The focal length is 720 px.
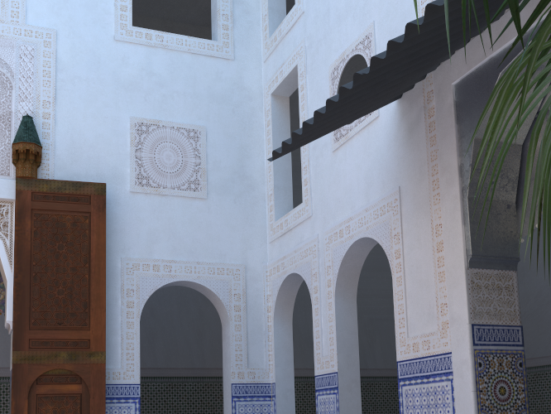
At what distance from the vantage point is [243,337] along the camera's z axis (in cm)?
510

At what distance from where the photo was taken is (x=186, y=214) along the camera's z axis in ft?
17.1

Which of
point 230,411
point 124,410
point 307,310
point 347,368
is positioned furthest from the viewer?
point 307,310

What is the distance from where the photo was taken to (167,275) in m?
5.02

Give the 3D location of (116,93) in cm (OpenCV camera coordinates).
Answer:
(-112, -79, 528)

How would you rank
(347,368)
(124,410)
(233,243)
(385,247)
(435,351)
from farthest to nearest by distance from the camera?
1. (233,243)
2. (124,410)
3. (347,368)
4. (385,247)
5. (435,351)

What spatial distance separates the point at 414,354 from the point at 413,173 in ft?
2.95

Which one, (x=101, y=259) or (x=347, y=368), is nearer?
(x=347, y=368)

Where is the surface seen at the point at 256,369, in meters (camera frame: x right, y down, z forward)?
(-0.14, 1.15, 5.07)

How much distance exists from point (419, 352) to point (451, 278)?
428mm

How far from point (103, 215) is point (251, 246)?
112 centimetres

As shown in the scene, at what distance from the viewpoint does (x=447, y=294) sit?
3.29 m

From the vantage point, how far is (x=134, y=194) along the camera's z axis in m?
5.11

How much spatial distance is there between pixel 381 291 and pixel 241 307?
11.5 feet

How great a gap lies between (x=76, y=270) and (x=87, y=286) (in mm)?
128

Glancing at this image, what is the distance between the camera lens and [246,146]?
5560 mm

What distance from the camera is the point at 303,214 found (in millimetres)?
4840

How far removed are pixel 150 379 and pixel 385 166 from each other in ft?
13.3

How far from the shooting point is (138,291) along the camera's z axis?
4910 mm

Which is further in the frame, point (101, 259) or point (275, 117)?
point (275, 117)

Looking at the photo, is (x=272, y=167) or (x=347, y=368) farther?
(x=272, y=167)

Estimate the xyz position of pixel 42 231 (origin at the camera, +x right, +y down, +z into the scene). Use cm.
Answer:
(-151, 16, 470)

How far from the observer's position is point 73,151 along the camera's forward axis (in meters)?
5.03
